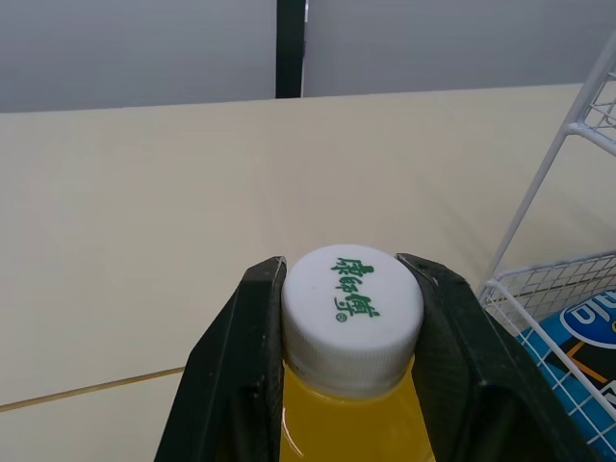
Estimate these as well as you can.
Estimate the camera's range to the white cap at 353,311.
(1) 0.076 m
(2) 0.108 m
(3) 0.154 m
(1)
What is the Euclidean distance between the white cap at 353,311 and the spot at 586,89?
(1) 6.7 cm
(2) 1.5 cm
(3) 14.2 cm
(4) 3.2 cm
(3)
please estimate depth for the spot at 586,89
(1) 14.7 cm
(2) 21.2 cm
(1)
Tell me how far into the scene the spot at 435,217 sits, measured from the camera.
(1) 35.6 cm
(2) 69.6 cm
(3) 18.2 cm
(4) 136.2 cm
(1)
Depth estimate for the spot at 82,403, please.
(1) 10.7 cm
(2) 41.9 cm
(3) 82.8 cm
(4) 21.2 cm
(4)
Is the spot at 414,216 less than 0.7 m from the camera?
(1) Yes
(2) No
(1)
